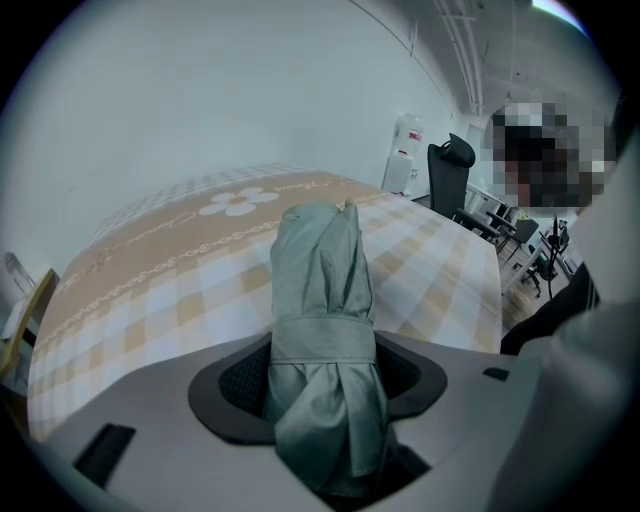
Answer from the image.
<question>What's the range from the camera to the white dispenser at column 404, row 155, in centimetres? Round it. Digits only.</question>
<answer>129</answer>
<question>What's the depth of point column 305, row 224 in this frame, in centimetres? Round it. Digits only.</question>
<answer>11</answer>
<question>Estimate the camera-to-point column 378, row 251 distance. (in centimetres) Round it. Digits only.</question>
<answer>20</answer>
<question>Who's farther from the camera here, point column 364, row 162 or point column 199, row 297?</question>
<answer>point column 364, row 162</answer>
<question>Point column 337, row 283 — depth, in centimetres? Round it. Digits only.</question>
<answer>9</answer>
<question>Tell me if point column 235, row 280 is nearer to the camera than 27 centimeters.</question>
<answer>yes</answer>
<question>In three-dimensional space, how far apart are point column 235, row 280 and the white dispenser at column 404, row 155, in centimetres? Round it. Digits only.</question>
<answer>185</answer>
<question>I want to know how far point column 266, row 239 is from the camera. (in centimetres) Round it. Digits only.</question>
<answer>20</answer>
